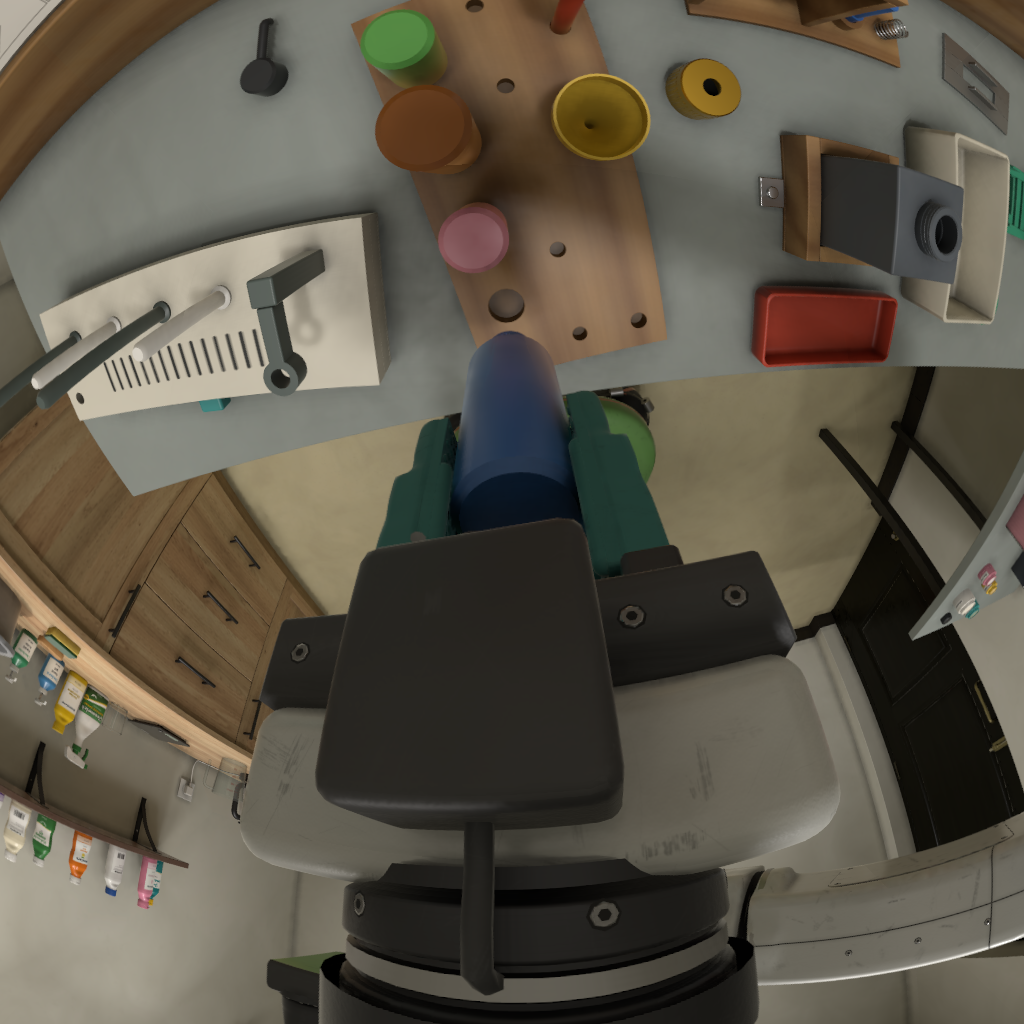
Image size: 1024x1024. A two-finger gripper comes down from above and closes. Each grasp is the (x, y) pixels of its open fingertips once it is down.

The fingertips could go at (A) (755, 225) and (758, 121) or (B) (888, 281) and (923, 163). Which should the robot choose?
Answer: B

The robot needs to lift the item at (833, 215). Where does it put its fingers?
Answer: [[893, 284], [907, 154]]

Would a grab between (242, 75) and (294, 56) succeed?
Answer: Yes

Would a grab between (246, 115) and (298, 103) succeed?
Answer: No

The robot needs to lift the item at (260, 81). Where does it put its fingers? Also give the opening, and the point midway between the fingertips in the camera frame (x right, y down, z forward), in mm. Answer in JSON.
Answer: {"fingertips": [[228, 82], [309, 49]], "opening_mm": 65, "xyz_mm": [-165, -301, 155]}

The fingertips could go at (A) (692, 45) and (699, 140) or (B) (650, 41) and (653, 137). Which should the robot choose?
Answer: A

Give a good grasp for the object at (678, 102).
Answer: [[674, 53], [718, 131]]

